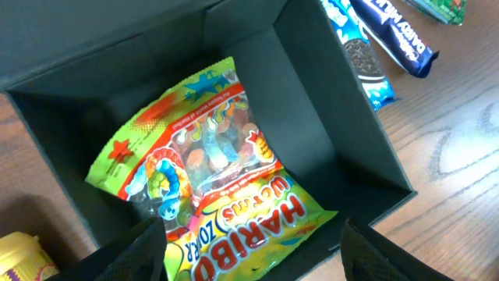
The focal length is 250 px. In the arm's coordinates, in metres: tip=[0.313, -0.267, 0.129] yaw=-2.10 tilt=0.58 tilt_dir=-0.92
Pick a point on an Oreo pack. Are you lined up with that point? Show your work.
Oreo pack: at (347, 24)
Spot straight below the gripper: (216, 192)
Gap right in the picture ≈ 0.110 m
Gap up in the picture ≈ 0.147 m
Picture right, in the arm's axes = (cos(yaw), sin(yaw)) = (cos(-2.10), sin(-2.10)) = (-0.505, -0.863)
Picture up, in the arm's axes = (-sin(yaw), cos(yaw)) = (0.863, -0.505)
Move = gap right * picture right + gap up * picture up = 0.110 * (-0.505, -0.863) + 0.147 * (0.863, -0.505) = (0.071, -0.169) m
Goal = tip + move = (0.313, -0.267) + (0.071, -0.169) = (0.384, -0.436) m
Length of the move = sqrt(0.071^2 + (-0.169)^2) = 0.183 m
Lined up (within 0.02 m)? 0.183 >= 0.02, so no
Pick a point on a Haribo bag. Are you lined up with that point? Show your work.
Haribo bag: at (188, 159)
Spot straight below the gripper: (216, 192)
Gap right in the picture ≈ -0.022 m
Gap up in the picture ≈ 0.026 m
Picture right, in the arm's axes = (cos(yaw), sin(yaw)) = (cos(-2.10), sin(-2.10)) = (-0.505, -0.863)
Picture up, in the arm's axes = (-sin(yaw), cos(yaw)) = (0.863, -0.505)
Move = gap right * picture right + gap up * picture up = -0.022 * (-0.505, -0.863) + 0.026 * (0.863, -0.505) = (0.034, 0.006) m
Goal = tip + move = (0.313, -0.267) + (0.034, 0.006) = (0.347, -0.261) m
Length of the move = sqrt(0.034^2 + 0.006^2) = 0.035 m
Lined up (within 0.02 m)? 0.035 >= 0.02, so no
